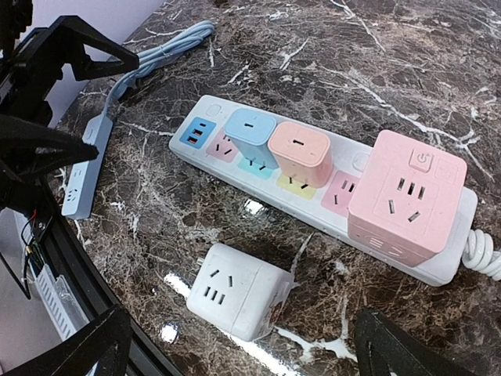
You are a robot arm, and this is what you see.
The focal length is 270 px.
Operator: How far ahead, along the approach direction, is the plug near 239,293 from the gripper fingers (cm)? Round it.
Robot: ~6 centimeters
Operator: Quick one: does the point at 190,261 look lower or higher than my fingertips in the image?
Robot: higher
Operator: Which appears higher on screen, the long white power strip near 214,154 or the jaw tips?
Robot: the long white power strip near 214,154
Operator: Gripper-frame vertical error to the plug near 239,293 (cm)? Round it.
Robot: 5 centimeters down
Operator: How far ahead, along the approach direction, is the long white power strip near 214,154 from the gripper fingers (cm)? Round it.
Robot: ~19 centimeters
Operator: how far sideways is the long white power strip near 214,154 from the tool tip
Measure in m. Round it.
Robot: 0.03 meters left
